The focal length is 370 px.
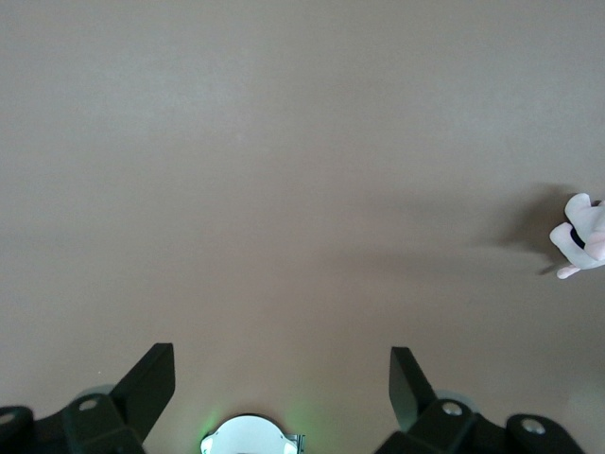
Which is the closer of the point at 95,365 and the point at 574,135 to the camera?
the point at 574,135

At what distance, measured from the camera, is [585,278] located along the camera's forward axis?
2.058ft

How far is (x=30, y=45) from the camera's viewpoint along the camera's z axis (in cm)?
54.5

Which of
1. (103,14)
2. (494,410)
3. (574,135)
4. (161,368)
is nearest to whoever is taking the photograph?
(161,368)

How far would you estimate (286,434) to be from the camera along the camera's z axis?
0.70m

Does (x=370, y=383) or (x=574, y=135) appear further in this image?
(x=370, y=383)

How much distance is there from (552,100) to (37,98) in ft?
2.62

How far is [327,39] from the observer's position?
54.1 cm

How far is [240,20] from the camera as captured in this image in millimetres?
535

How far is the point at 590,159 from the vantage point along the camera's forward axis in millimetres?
582

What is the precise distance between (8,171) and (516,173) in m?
0.82

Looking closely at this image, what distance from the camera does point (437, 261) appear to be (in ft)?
2.04

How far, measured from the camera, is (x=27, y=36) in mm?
542

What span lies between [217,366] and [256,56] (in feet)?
1.74

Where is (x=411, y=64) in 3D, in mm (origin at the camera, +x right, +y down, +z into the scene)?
(160, -251, 549)

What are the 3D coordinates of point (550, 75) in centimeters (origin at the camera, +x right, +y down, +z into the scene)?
(37.4, -23.7, 55.3)

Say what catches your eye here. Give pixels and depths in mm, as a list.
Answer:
- small pale pink-and-white puppy plush (581,236): 559 mm

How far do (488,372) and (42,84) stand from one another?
0.89m
